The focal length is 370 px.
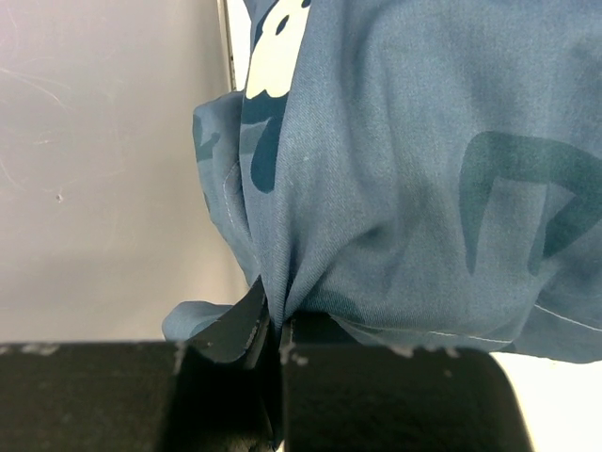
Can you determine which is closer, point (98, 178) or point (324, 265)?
point (324, 265)

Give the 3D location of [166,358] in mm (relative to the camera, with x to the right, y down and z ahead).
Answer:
(-12, 11, 33)

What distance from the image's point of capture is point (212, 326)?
87 millimetres

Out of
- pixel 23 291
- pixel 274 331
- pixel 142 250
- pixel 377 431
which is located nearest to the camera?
pixel 377 431

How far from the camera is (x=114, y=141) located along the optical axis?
274 mm

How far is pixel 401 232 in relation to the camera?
0.103 metres

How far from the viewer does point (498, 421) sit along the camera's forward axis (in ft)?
0.095

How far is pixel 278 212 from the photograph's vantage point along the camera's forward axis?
0.095m

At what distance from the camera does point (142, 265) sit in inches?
11.60

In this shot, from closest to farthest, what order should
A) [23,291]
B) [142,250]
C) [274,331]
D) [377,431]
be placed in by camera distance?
[377,431], [274,331], [23,291], [142,250]

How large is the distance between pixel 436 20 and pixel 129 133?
25.7cm

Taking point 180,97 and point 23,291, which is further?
point 180,97

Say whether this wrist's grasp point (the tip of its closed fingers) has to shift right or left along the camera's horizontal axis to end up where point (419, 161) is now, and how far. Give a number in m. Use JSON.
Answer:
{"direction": "right", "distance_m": 0.038}

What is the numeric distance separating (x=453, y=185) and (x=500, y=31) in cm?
4.1

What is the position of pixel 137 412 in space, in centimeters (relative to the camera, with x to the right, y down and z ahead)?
(-1.3, 1.5, 3.0)

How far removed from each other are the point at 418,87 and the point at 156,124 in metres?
0.277

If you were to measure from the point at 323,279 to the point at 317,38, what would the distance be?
64 millimetres

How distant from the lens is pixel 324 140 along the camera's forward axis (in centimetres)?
9.3

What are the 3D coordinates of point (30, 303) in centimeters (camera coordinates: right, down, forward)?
(-15.3, 4.2, 20.8)

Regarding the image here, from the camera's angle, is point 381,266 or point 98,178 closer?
point 381,266

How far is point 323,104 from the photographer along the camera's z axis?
0.309 ft

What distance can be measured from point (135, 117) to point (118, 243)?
0.104m

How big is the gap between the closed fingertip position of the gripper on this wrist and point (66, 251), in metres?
0.165

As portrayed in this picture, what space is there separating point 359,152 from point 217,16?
0.420 meters

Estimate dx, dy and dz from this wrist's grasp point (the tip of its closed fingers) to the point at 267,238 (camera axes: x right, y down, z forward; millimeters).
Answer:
(-3, -15, -51)

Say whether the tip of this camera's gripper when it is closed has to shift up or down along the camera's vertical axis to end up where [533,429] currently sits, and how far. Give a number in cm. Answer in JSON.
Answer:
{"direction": "down", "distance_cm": 16.8}

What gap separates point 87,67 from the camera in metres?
0.256
